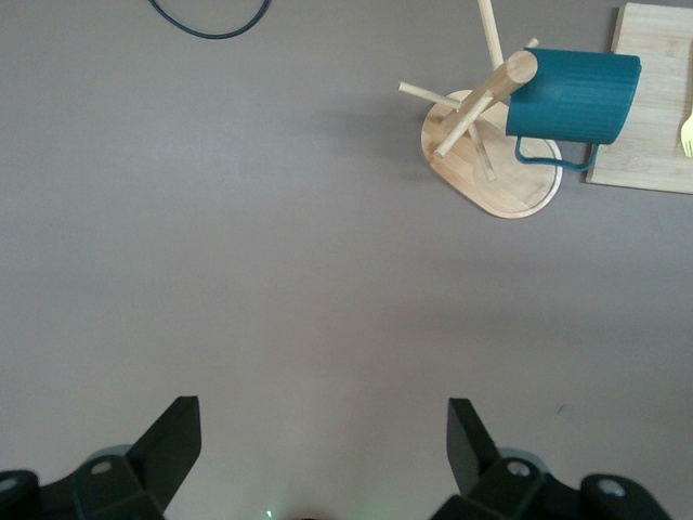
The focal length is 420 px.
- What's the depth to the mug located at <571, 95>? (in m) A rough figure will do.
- about 0.36 metres
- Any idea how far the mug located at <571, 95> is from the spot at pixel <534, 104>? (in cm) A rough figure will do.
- about 3 centimetres
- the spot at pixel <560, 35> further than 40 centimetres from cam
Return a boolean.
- true
